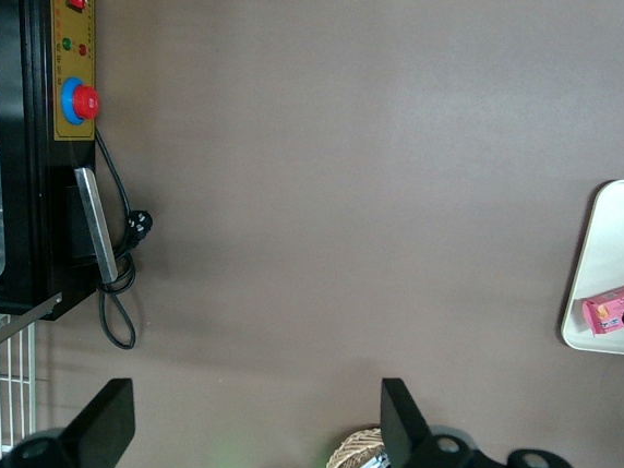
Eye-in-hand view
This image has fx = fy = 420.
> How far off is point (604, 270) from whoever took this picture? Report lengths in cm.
about 61.6 cm
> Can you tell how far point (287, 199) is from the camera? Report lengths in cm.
about 60.9 cm
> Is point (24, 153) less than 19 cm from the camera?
no
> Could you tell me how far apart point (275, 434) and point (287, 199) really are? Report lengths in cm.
about 39.1 cm
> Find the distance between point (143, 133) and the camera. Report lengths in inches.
about 23.4 in
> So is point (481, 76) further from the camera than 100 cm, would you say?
no
